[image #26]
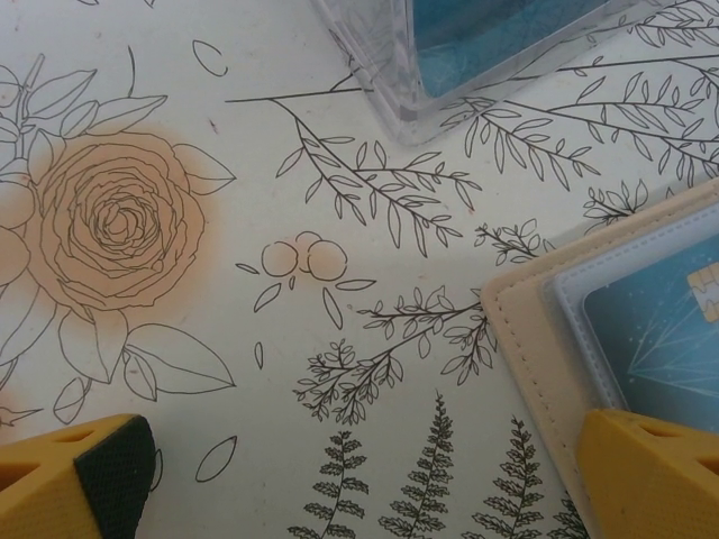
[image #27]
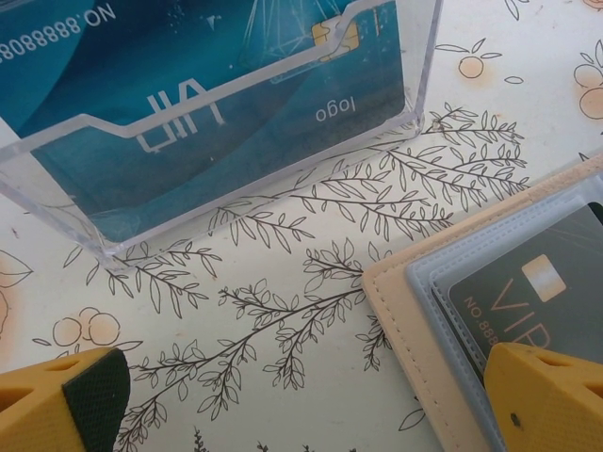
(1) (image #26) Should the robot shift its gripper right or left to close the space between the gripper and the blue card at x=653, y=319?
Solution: right
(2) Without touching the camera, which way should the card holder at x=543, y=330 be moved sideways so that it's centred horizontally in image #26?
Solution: left
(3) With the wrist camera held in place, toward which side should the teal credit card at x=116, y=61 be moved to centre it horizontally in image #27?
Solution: right
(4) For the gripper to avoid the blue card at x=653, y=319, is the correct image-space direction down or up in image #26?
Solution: down
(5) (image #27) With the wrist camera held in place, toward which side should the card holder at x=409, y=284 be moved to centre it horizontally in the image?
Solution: left
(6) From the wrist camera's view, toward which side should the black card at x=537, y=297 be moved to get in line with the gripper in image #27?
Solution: left
